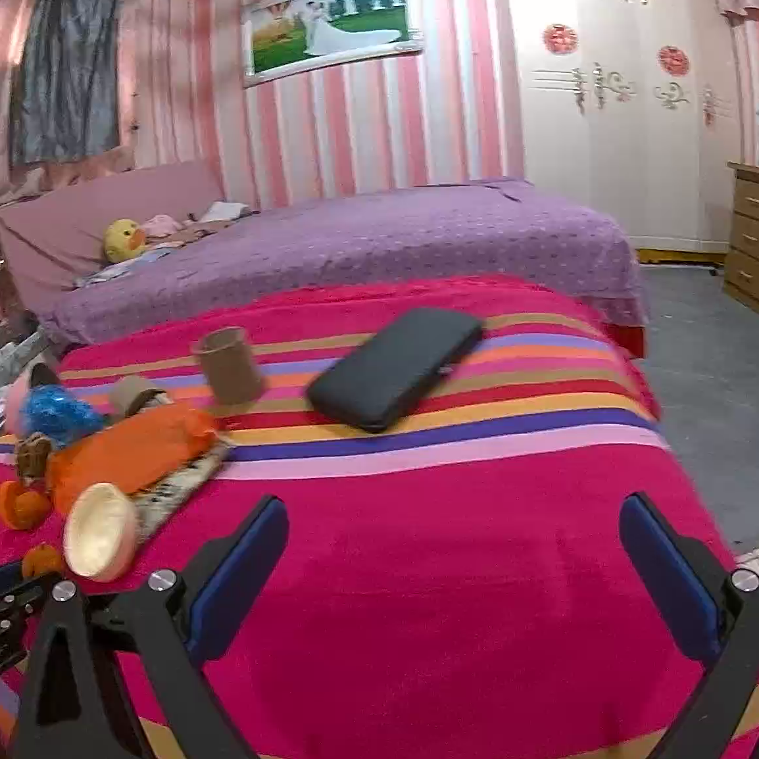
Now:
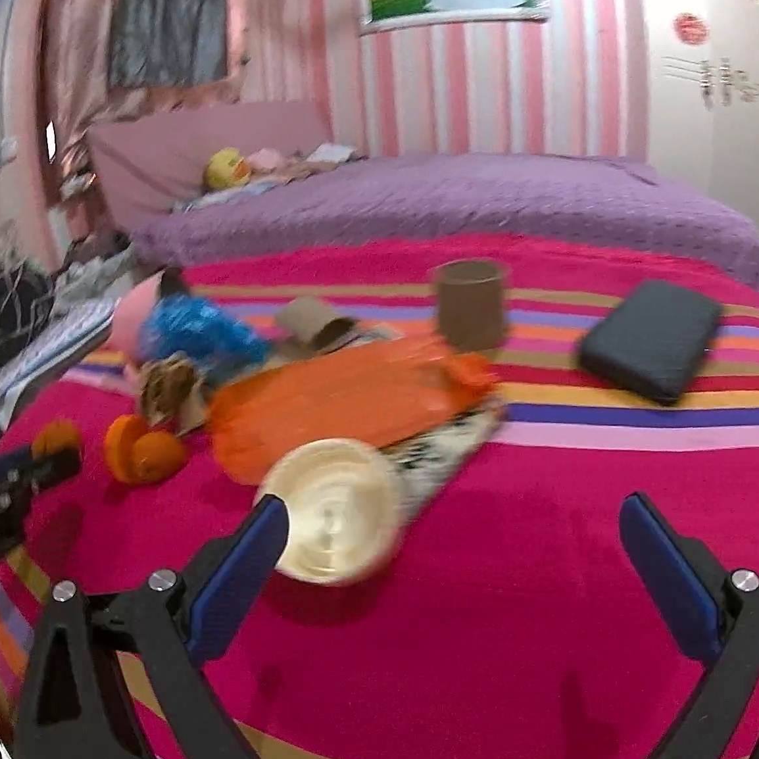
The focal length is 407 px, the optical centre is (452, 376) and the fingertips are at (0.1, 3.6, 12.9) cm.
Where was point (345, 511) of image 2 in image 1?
[108, 533]
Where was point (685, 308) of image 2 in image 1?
[438, 331]
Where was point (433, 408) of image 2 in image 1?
[175, 456]
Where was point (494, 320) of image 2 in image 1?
[247, 377]
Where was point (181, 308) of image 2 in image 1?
[41, 395]
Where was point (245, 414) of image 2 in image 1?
[72, 472]
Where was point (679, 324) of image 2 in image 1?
[420, 349]
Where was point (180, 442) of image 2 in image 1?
[46, 498]
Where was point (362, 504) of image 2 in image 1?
[114, 527]
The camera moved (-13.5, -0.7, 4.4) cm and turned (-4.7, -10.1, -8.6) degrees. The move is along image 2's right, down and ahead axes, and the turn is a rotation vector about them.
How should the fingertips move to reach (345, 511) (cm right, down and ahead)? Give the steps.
Match in image 1: (108, 533)
Lens distortion: too large to triangulate
Depth: about 15.0 cm
Right of the camera: about -4.2 cm
Down from the camera: about 5.3 cm
From the fingertips = (right, down, depth) - fingertips = (-4.2, 5.3, 15.0) - (0.1, 3.6, 12.9) = (-4.3, 1.7, 2.1) cm
Between the fingers? no
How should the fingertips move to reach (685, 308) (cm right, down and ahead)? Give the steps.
Match in image 1: (438, 331)
Lens distortion: too large to triangulate
Depth: about 28.2 cm
Right of the camera: about 18.6 cm
Down from the camera: about -5.4 cm
From the fingertips = (right, down, depth) - fingertips = (18.6, -5.4, 28.2) - (0.1, 3.6, 12.9) = (18.5, -9.0, 15.3) cm
Between the fingers? no
